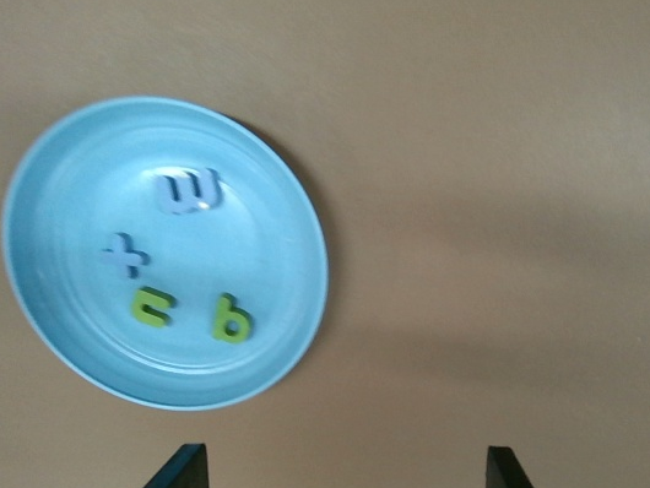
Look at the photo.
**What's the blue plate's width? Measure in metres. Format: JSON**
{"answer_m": 0.199}

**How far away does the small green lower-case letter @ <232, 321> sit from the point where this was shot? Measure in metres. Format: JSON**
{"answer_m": 0.324}

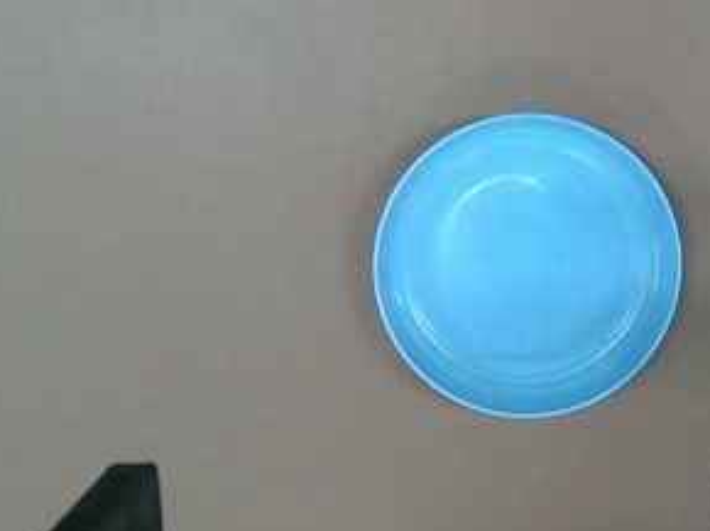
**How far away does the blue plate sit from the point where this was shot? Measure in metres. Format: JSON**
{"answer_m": 0.633}

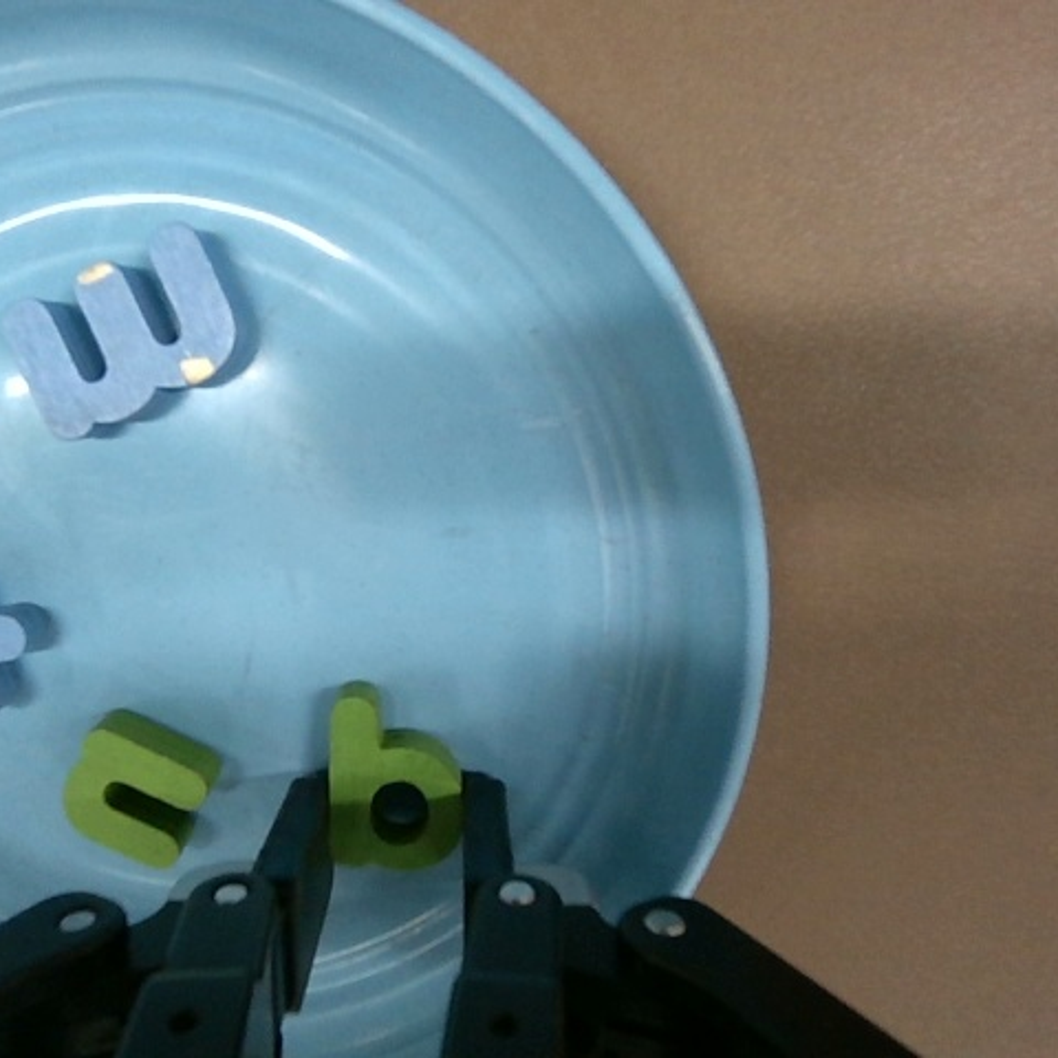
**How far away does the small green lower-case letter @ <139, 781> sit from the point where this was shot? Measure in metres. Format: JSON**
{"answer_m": 0.156}

